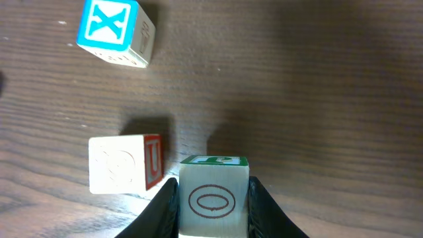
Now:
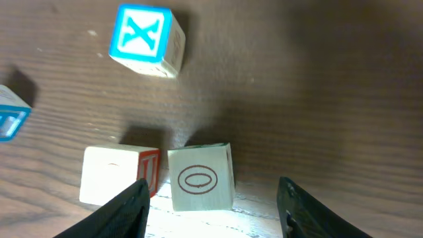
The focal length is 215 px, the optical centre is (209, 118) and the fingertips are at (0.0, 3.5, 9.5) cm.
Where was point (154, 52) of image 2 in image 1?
[121, 41]
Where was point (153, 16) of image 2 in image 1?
[120, 5]
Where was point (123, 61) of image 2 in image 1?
[91, 49]
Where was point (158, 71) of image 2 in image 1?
[127, 59]
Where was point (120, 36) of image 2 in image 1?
[87, 24]
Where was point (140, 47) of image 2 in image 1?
[107, 36]
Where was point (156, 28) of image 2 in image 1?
[122, 17]
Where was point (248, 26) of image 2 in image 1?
[216, 19]
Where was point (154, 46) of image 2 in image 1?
[121, 35]
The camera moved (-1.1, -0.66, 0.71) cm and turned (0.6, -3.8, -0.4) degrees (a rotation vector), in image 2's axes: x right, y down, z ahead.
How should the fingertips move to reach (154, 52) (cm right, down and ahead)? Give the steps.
In image 1: (121, 41)
Lens distortion: small
Without the rotation = (121, 41) rotated by (-0.6, 3.8, 0.4) degrees = (138, 45)
Shift in x = 138 − 154 = -16 px
Pixels from centre = 138 − 209 = -71 px
Depth = (focal length × move right − pixels from centre × move ahead) ÷ shift = (215 × (-1.1) − (-71) × 0.71) ÷ (-16) = (-236.5 − (-50.41)) ÷ (-16) = -186.09 ÷ (-16) = 11.6 cm
Right of the camera = (x − centre x) × depth ÷ focal length = (154 − 209) × 11.6 ÷ 215 = -3.0 cm
Down from the camera = (y − centre y) × depth ÷ focal length = (52 − 118) × 11.6 ÷ 215 = -3.6 cm
From the fingertips = (right, down, depth) − fingertips = (-3.0, -3.6, 11.6) − (0.0, 3.5, 9.5) = (-3.0, -7.1, 2.1) cm
Would closing now pinch that exact spot? no
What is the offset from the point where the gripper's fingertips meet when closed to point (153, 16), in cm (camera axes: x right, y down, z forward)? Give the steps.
In image 1: (120, 5)
Lens distortion: small
Without the rotation = (120, 5) rotated by (-0.6, 3.8, 0.4) degrees = (137, 10)
Shift in x = 137 − 153 = -16 px
Pixels from centre = 137 − 209 = -72 px
Depth = (focal length × move right − pixels from centre × move ahead) ÷ shift = (215 × (-1.1) − (-72) × 0.71) ÷ (-16) = (-236.5 − (-51.12)) ÷ (-16) = -185.38 ÷ (-16) = 11.6 cm
Right of the camera = (x − centre x) × depth ÷ focal length = (153 − 209) × 11.6 ÷ 215 = -3.0 cm
Down from the camera = (y − centre y) × depth ÷ focal length = (16 − 118) × 11.6 ÷ 215 = -5.5 cm
From the fingertips = (right, down, depth) − fingertips = (-3.0, -5.5, 11.6) − (0.0, 3.5, 9.5) = (-3.0, -9.0, 2.1) cm
Would closing now pinch that exact spot? no
